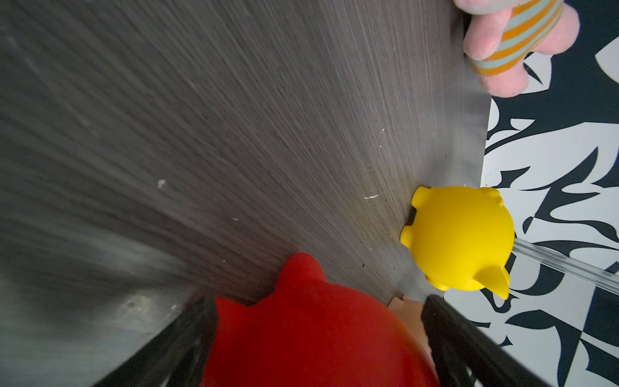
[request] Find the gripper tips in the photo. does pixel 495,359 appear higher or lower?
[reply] Lower.
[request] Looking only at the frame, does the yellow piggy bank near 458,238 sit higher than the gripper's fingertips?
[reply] Yes.
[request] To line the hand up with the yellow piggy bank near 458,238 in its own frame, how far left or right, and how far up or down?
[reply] Right 147 millimetres, down 57 millimetres.
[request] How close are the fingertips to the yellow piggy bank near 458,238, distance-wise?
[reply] 194 millimetres.
